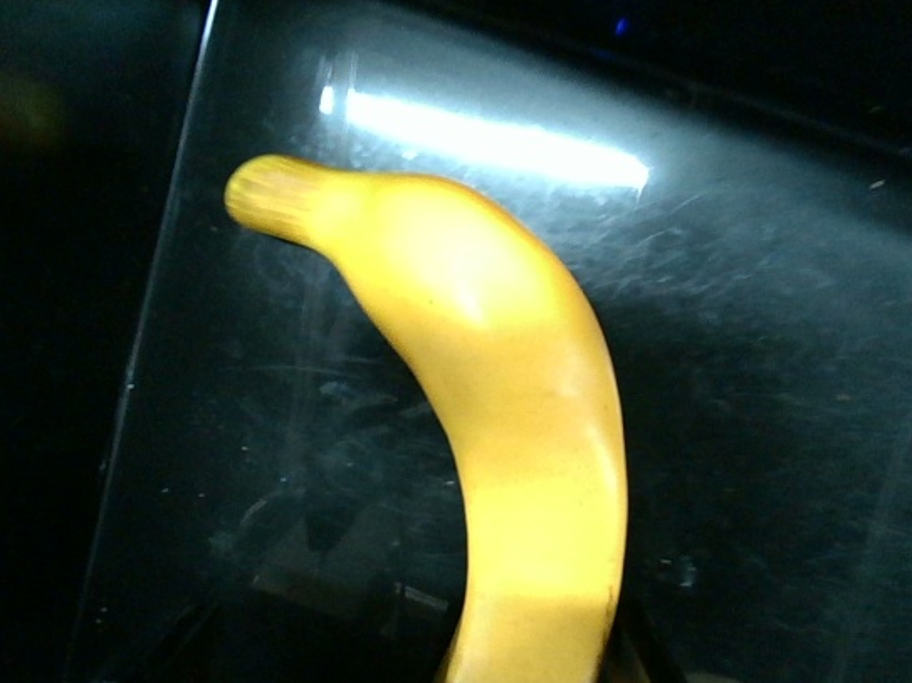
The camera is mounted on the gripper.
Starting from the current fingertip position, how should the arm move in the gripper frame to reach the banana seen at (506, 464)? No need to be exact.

Right 1 inch / up 2 inches / back 1 inch.

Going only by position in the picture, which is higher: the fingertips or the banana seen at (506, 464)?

In the picture, the banana seen at (506, 464) appears higher than the fingertips.

